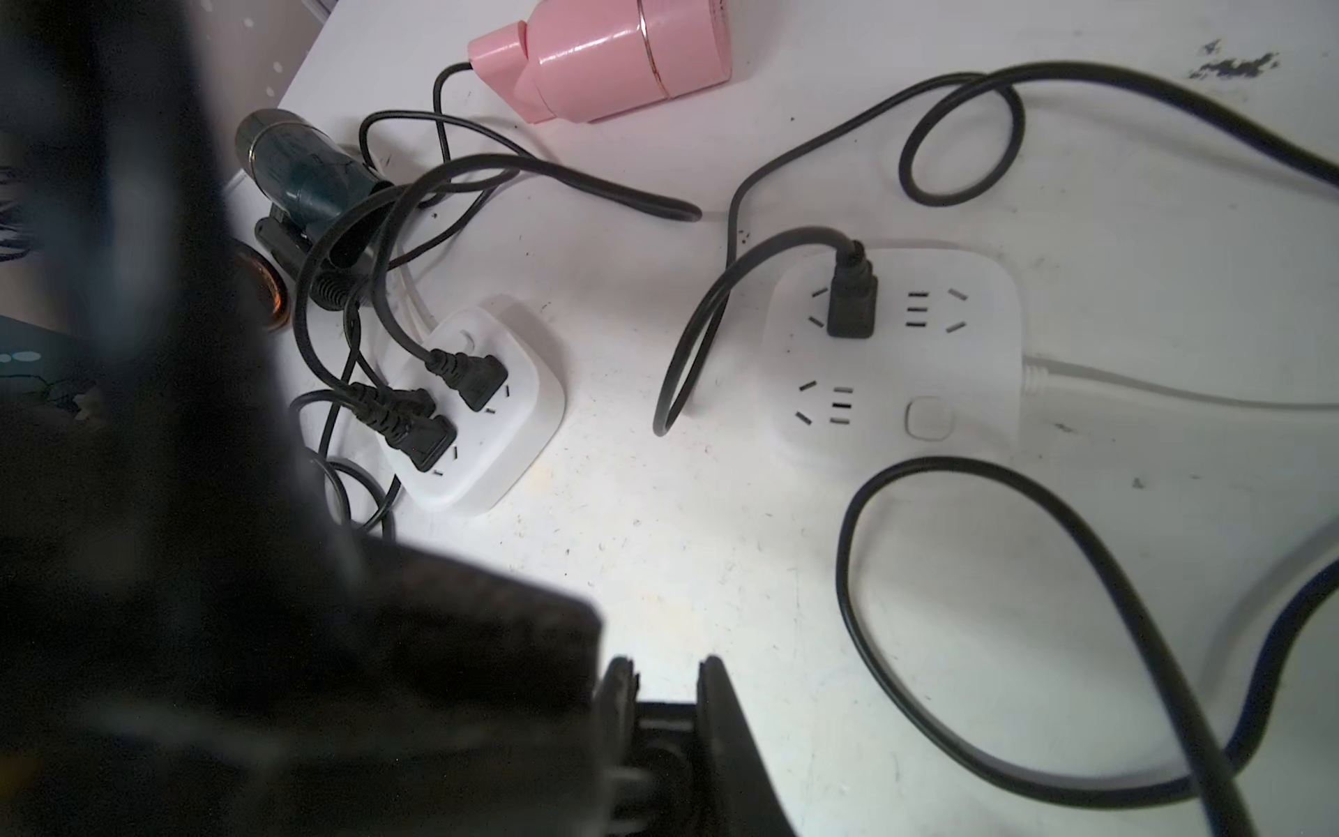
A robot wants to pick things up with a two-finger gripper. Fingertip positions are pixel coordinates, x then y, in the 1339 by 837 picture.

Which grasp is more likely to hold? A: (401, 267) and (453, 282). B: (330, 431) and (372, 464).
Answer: A

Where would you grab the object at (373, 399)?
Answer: [[398, 280], [444, 303]]

